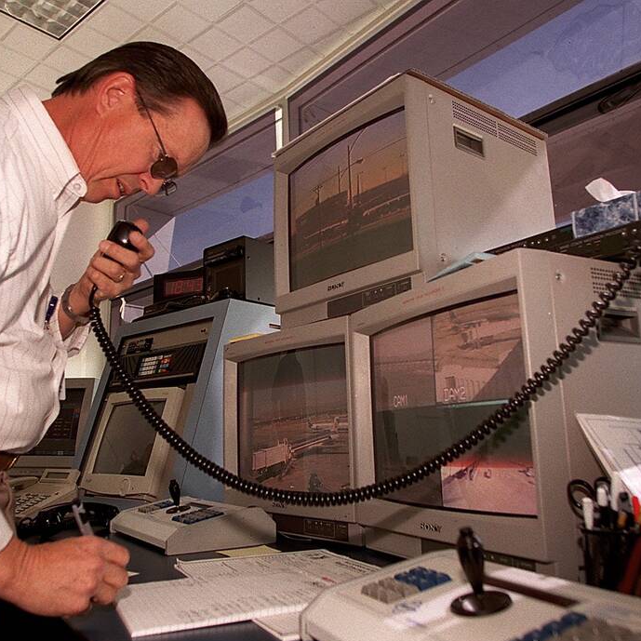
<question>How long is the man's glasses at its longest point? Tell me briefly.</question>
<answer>It's about 16.2 cm long.</answer>
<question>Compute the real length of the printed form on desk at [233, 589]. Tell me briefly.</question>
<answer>31.6 cm or so.</answer>
